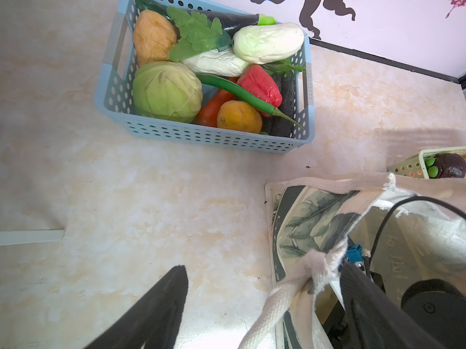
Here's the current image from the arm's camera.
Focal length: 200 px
Input: In which direction, rightward or leftward from the camera, would a sideways sweep of the red pepper seen at (x=256, y=80) bring it into contact with the green cabbage?
Output: Leftward.
Input: To crop away whatever lies beyond the red pepper seen at (x=256, y=80), on the side opposite the green cabbage, which edge of the image would you trim, left or right?
Output: Right.
